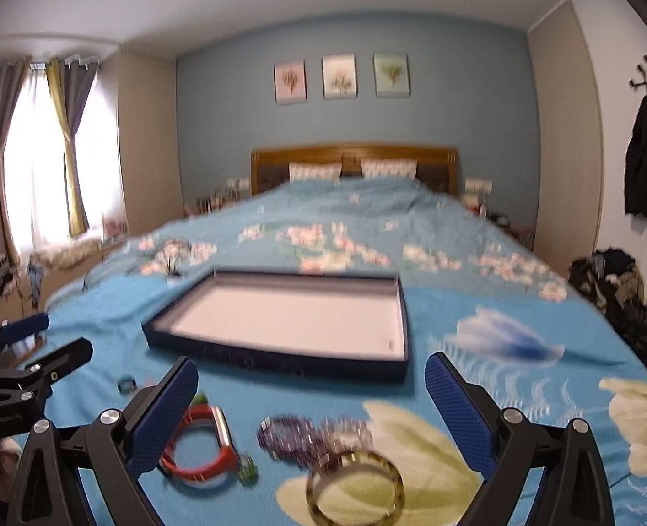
Q1. Guess how far the wide bed at (355, 238) is from the lens. (Unit: inches) Roughly is fine. Leave out the unit.
A1. 38

